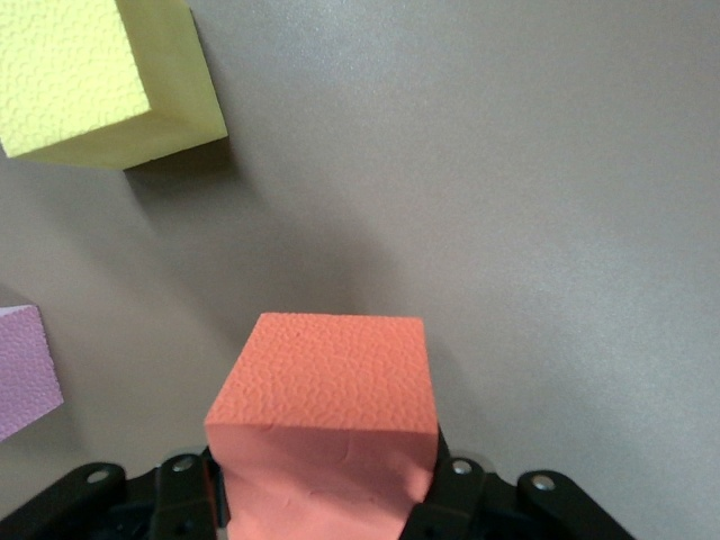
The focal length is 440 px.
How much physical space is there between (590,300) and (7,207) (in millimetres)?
304

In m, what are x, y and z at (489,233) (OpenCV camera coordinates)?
(0.060, -0.020, 0.206)

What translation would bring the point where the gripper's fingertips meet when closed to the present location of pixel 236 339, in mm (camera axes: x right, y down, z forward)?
(-57, -28, 67)

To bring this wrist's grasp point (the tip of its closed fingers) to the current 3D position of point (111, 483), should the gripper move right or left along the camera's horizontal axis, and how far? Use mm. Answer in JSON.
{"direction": "left", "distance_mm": 50}

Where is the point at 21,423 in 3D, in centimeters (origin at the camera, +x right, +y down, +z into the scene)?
(-17.6, 7.7, 22.3)

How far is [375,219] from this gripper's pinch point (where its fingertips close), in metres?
0.10

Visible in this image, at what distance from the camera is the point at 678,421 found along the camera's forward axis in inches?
8.42

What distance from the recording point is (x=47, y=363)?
24.3cm

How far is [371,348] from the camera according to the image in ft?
0.45

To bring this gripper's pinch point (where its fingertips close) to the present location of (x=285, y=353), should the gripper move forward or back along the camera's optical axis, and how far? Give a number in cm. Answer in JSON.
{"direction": "back", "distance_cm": 3.2}

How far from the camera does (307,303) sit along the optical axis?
8.78 inches

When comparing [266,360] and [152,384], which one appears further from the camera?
[152,384]

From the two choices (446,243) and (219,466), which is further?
(446,243)

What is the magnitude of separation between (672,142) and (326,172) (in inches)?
6.11

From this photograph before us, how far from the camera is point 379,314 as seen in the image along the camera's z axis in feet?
0.72

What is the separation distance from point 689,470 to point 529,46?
22.1cm

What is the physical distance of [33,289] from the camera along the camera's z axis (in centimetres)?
23.9

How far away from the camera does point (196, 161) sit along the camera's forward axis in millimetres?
215

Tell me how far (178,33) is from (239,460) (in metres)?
0.17

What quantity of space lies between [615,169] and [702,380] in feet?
0.37

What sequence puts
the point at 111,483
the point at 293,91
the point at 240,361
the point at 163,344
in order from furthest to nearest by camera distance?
1. the point at 163,344
2. the point at 293,91
3. the point at 240,361
4. the point at 111,483

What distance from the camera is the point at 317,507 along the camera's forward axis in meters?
0.12

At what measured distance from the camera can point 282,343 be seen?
138mm

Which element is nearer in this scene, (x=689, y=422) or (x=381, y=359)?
(x=381, y=359)

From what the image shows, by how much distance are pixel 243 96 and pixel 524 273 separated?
0.522ft

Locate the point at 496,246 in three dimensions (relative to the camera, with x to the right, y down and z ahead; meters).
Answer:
(0.063, -0.013, 0.207)

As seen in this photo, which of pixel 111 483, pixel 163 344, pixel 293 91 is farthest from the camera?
pixel 163 344
